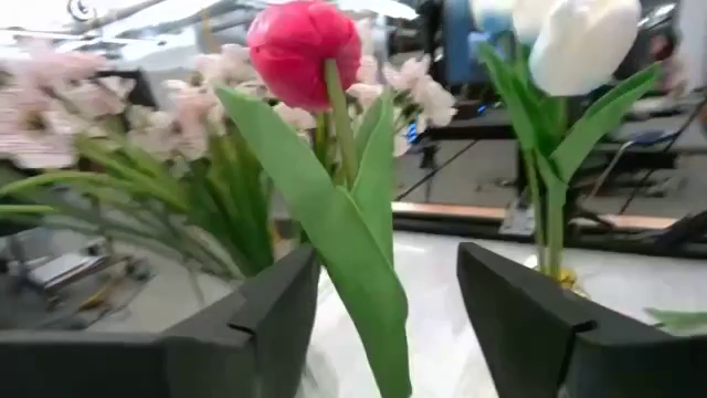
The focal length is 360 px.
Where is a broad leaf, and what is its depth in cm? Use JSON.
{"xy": [371, 191], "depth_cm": 10.5}
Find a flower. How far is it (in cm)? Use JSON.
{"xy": [303, 33], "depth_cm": 10.8}
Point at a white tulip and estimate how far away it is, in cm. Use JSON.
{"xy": [590, 27], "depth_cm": 14.1}
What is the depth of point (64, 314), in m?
2.258
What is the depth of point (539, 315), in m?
0.066
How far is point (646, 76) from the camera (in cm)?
17.0
